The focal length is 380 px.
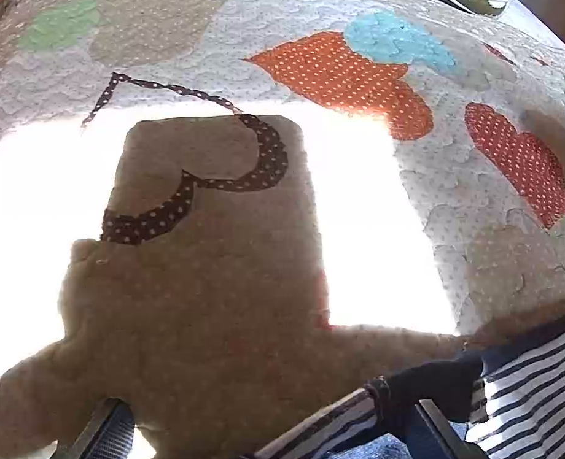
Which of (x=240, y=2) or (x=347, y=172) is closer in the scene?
(x=347, y=172)

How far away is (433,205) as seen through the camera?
166 millimetres

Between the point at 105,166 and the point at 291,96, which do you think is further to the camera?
the point at 291,96

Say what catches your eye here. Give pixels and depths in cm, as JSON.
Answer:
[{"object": "quilt", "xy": [211, 278], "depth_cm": 13.2}]

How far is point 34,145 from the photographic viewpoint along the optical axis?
161mm

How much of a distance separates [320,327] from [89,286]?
84 millimetres

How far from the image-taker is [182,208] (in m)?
0.148

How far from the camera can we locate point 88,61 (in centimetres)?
20.4

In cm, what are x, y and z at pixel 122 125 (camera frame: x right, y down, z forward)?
(-7.9, -5.5, 17.3)

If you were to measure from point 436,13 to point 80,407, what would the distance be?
42.4cm

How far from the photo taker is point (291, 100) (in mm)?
196

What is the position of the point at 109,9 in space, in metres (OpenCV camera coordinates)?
(-0.132, -0.183, 0.242)

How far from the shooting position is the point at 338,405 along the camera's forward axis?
0.101 m

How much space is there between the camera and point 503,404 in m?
0.111

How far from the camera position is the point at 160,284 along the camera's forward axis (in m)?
0.128

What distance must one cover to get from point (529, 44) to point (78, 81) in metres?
0.487

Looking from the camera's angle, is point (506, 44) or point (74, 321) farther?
point (506, 44)

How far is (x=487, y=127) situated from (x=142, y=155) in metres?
0.197
